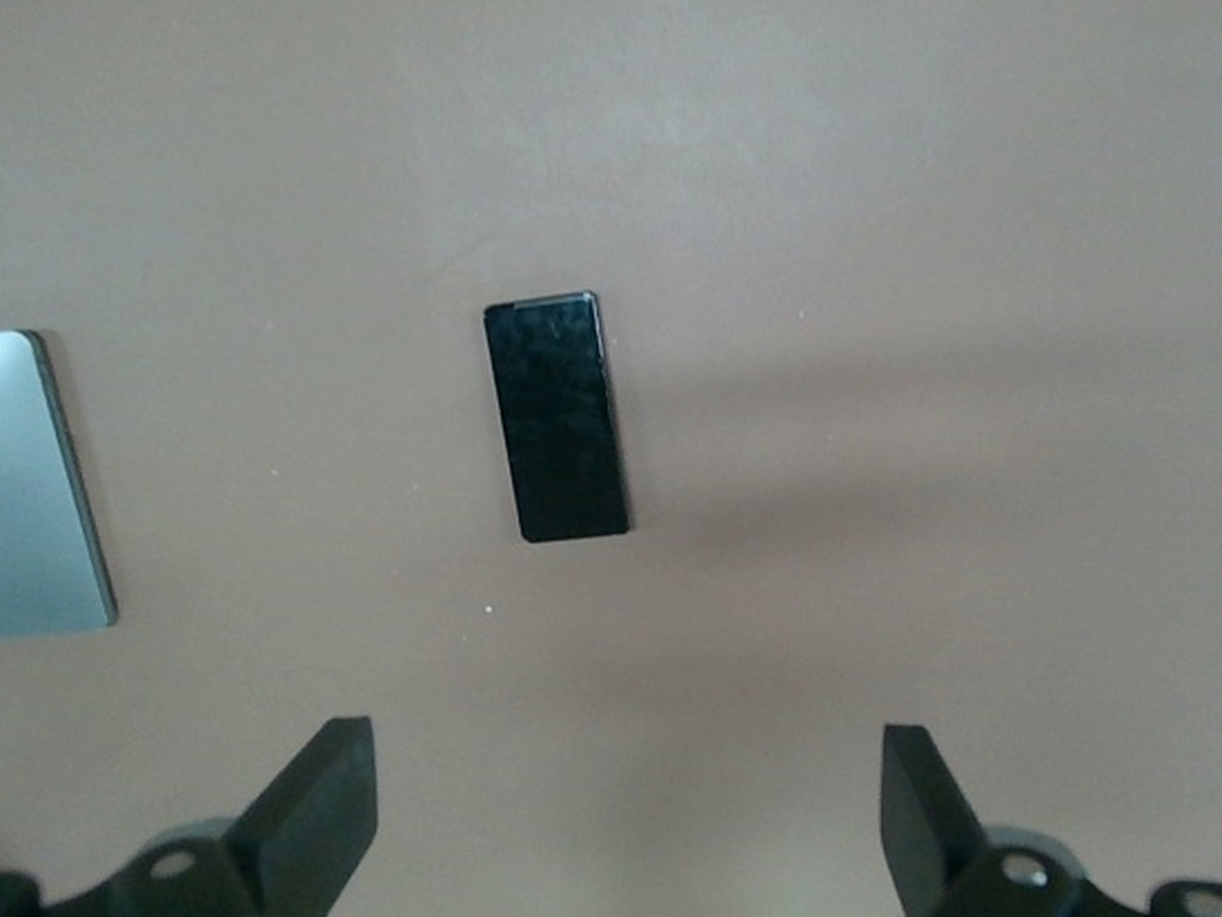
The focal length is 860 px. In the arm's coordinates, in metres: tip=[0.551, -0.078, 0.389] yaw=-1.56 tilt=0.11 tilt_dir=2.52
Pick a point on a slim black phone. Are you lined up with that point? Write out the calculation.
Slim black phone: at (546, 339)
Where the gripper would land: (709, 399)
Offset right in the picture ≈ -0.102 m
Offset up in the picture ≈ 0.039 m
Picture right, in the arm's axes = (cos(yaw), sin(yaw)) = (cos(-1.56), sin(-1.56)) = (0.011, -1.000)
Picture up, in the arm's axes = (-sin(yaw), cos(yaw)) = (1.000, 0.011)
Move = offset right × picture right + offset up × picture up = -0.102 × (0.011, -1.000) + 0.039 × (1.000, 0.011) = (0.038, 0.102) m
Target = tip + move = (0.551, -0.078) + (0.038, 0.102) = (0.589, 0.024) m
Length of the move = √(0.038² + 0.102²) = 0.109 m
Lined up (within 0.02 m)? 0.109 ≥ 0.02, so no
